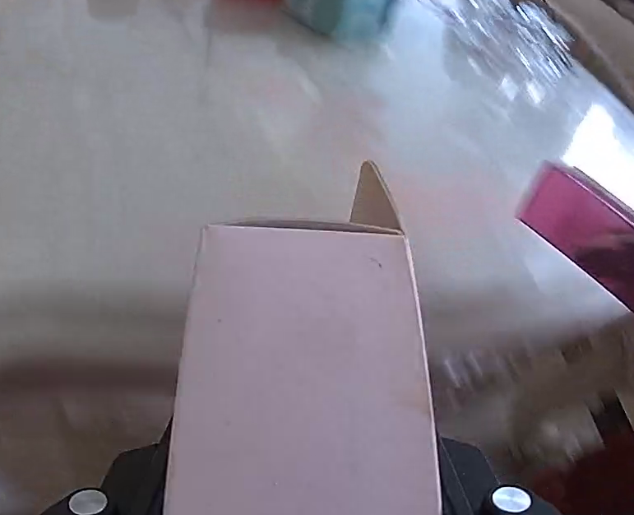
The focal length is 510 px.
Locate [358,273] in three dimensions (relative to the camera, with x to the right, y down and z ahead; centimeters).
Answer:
(0.8, 0.3, 9.6)

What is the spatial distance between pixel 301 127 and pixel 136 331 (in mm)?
165

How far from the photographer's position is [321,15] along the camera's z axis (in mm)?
389

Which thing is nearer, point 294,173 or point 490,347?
point 490,347

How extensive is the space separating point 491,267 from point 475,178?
7.6 centimetres

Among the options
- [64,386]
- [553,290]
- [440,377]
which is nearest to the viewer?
[64,386]

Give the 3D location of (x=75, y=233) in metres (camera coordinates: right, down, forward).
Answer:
(-0.104, -0.011, 0.201)

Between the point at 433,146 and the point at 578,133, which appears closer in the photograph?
the point at 433,146

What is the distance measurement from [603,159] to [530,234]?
17.8 cm

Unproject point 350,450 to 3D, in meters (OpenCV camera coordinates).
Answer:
(0.005, 0.030, 0.074)

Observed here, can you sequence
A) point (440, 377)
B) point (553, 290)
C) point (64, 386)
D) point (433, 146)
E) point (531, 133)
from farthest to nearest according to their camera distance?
point (531, 133) → point (433, 146) → point (553, 290) → point (440, 377) → point (64, 386)

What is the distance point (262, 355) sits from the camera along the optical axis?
0.268ft

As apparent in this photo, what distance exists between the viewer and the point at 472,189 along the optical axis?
0.950ft

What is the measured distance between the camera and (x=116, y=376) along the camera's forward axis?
0.544 ft

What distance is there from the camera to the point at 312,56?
14.58 inches

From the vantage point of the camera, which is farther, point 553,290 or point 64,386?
point 553,290

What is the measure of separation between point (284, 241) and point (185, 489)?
0.050 m

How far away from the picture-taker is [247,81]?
1.050 ft

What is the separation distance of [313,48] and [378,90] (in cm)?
7.3

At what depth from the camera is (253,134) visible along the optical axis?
277 millimetres

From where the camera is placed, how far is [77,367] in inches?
6.47

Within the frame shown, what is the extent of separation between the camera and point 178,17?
381mm
